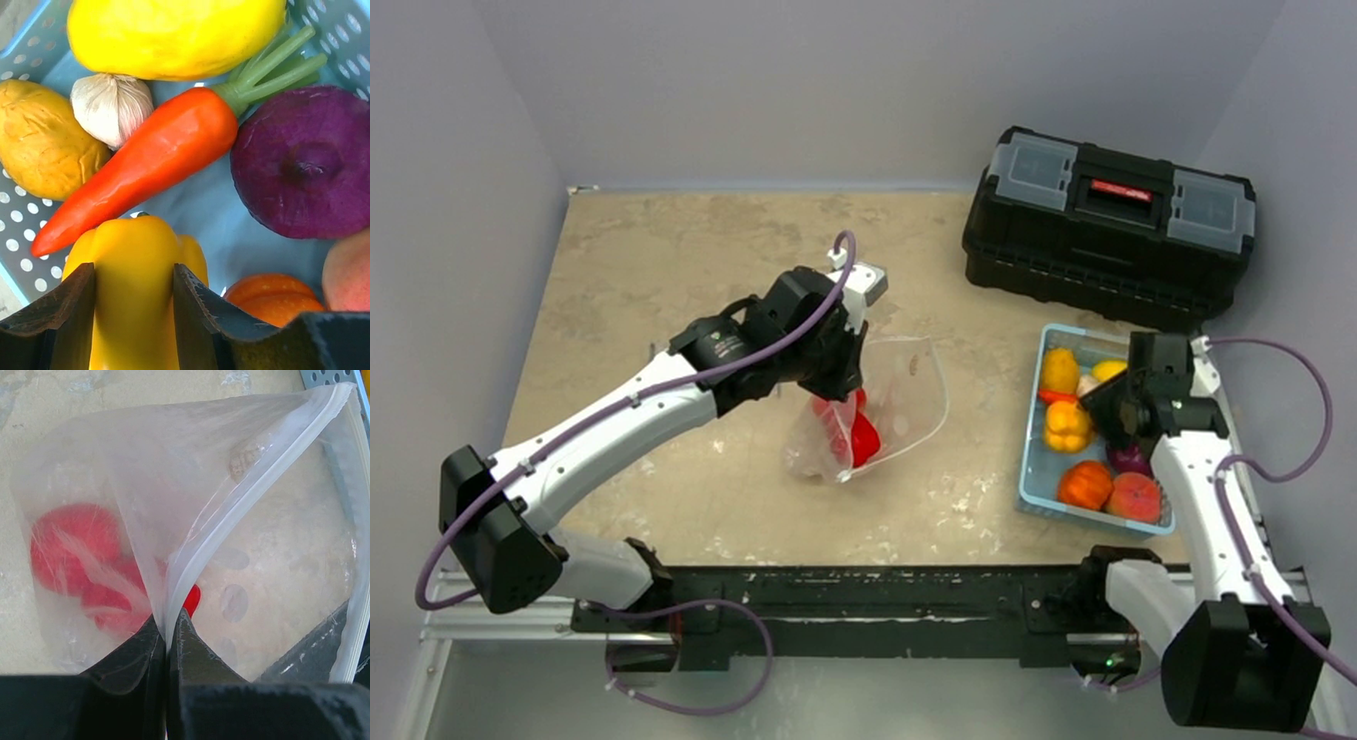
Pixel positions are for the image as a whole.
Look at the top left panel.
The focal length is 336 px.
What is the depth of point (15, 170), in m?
0.21
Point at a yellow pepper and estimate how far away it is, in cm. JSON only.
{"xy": [136, 253], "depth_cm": 13.4}
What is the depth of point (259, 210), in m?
0.17
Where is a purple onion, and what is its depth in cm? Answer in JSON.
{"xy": [315, 158], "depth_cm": 14.2}
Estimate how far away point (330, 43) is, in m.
0.15
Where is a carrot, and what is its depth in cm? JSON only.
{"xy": [155, 158], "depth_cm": 17.3}
